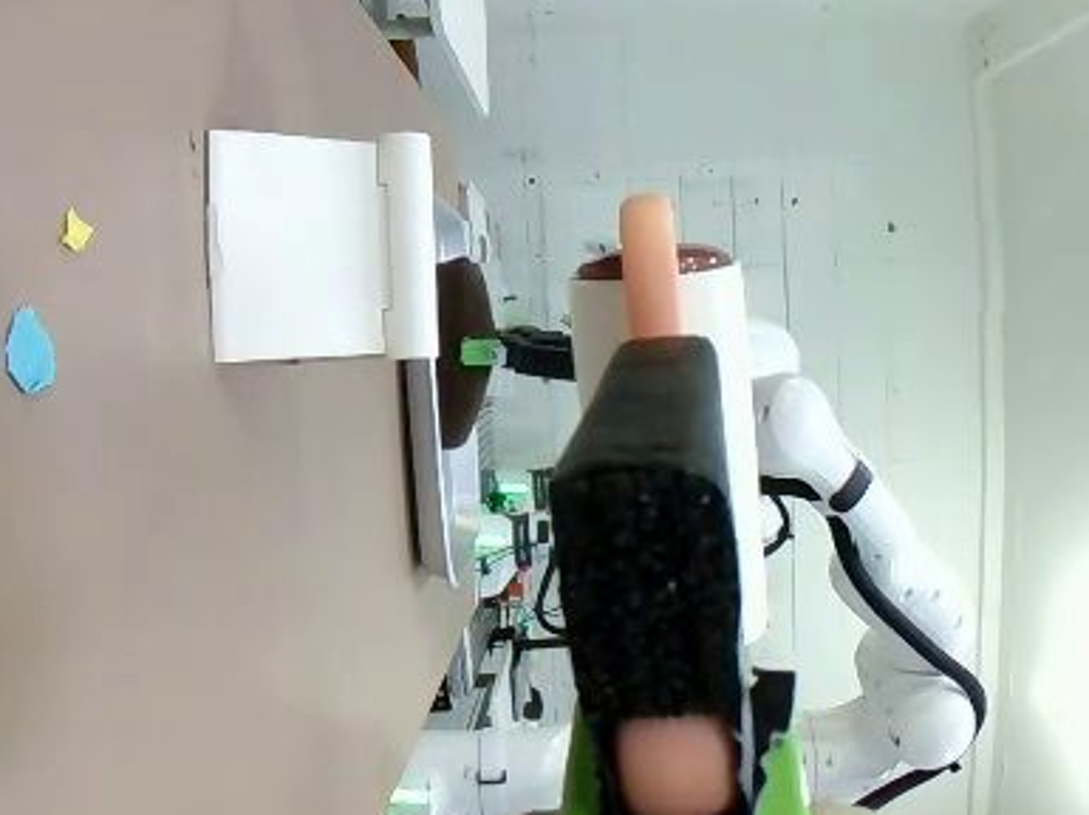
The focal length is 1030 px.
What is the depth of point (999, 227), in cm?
399.7
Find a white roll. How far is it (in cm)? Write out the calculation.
Location: (408, 176)
Opposite edges: (403, 133), (414, 357)
Span in the image = √((414 - 403)² + (357 - 133)²) = 224 px
Physical span ≈ 10.6 cm
Distance from the camera = focal length × physical span / span in the image = 1030 × 10.6 / 224 = 48.7 cm
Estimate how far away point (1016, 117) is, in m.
3.731
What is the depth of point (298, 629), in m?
0.527
